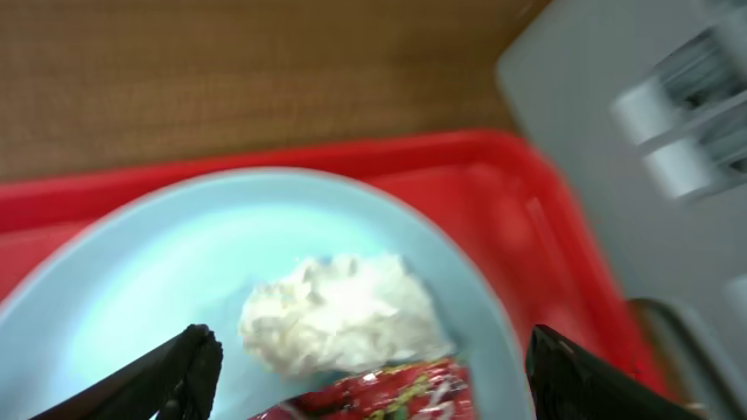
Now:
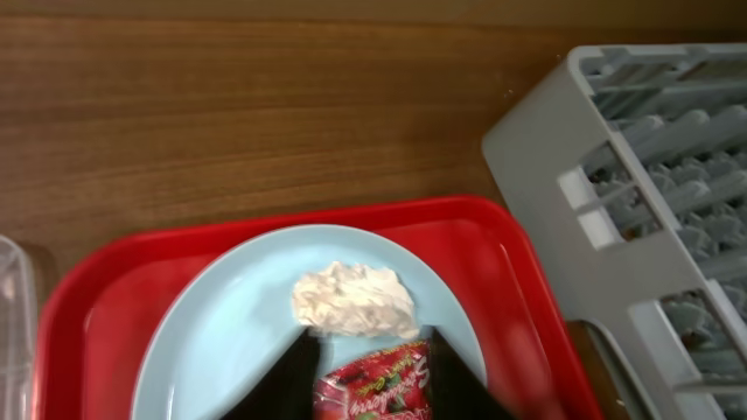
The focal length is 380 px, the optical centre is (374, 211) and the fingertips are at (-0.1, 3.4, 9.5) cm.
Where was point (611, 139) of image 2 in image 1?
[719, 24]
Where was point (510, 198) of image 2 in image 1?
[540, 136]
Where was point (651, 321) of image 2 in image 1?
out of view
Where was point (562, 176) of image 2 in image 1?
[626, 95]
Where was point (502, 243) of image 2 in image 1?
[535, 195]
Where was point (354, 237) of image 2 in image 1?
[330, 193]
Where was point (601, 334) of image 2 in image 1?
[677, 320]
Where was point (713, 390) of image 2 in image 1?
out of view
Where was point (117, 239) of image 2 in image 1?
out of view
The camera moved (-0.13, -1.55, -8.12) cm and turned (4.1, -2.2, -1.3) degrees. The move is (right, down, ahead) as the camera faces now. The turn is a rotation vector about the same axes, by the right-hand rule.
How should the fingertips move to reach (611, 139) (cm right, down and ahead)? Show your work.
Match in image 1: (719, 24)
Lens distortion: small
With the camera's turn undone = (719, 24) rotated by (-4.1, 2.2, 1.3) degrees = (739, 59)
Shift in x = 739 - 611 = 128 px
Pixels from centre = 739 - 374 = 365 px
Depth = (focal length * move right - pixels from centre * move ahead) / shift = (380 * (-0.13) - 365 * (-8.12)) / 128 = (-49.4 - (-2963.8)) / 128 = 2914.4 / 128 = 22.8 cm
Right of the camera ≈ 14.4 cm
Down from the camera ≈ -4.4 cm
Offset = (right, down, depth) - fingertips = (14.4, -4.4, 22.8) - (-0.1, 3.4, 9.5) = (14.5, -7.8, 13.3) cm
Between the fingers? no
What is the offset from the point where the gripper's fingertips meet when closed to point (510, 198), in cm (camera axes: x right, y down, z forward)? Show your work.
Match in image 1: (540, 136)
Lens distortion: small
With the camera's turn undone = (540, 136) rotated by (-4.1, 2.2, 1.3) degrees = (557, 167)
Shift in x = 557 - 510 = 47 px
Pixels from centre = 557 - 374 = 183 px
Depth = (focal length * move right - pixels from centre * move ahead) / shift = (380 * (-0.13) - 183 * (-8.12)) / 47 = (-49.4 - (-1485.96)) / 47 = 1436.56 / 47 = 30.6 cm
Right of the camera = (x - centre x) * depth / focal length = (510 - 374) * 30.6 / 380 = 11.0 cm
Down from the camera = (y - centre y) * depth / focal length = (198 - 211) * 30.6 / 380 = -1.0 cm
Offset = (right, down, depth) - fingertips = (11.0, -1.0, 30.6) - (-0.1, 3.4, 9.5) = (11.1, -4.4, 21.1) cm
Between the fingers? no
